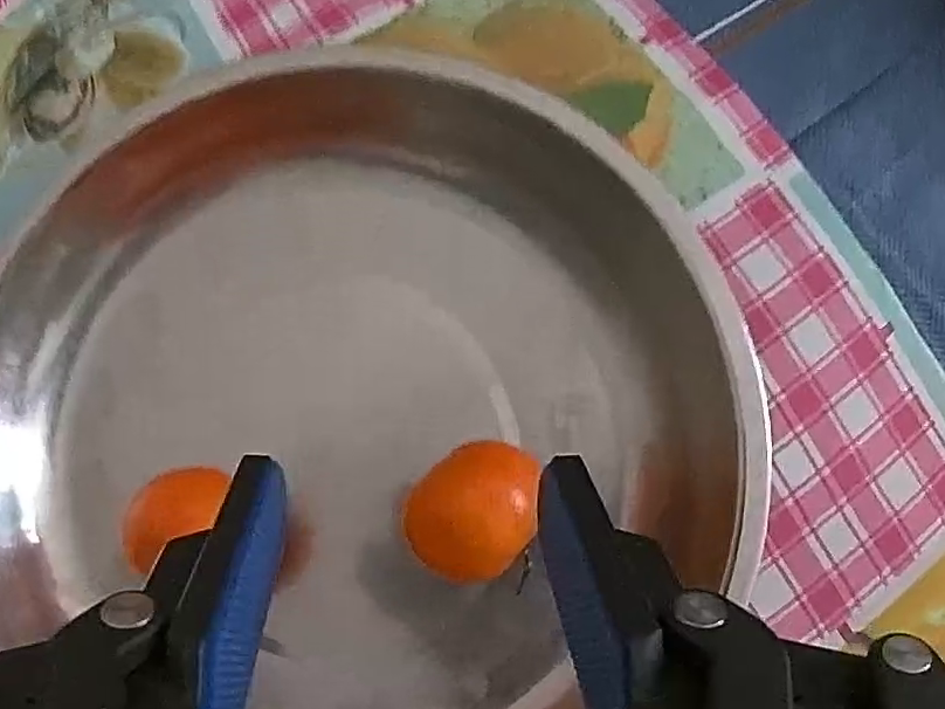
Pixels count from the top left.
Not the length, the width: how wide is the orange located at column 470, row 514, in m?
I'd estimate 0.036 m.
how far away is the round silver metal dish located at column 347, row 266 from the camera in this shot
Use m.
About 0.214 m.
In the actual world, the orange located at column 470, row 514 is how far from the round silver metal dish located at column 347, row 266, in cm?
~8.8 cm
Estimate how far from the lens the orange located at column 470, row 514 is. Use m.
About 0.156 m.
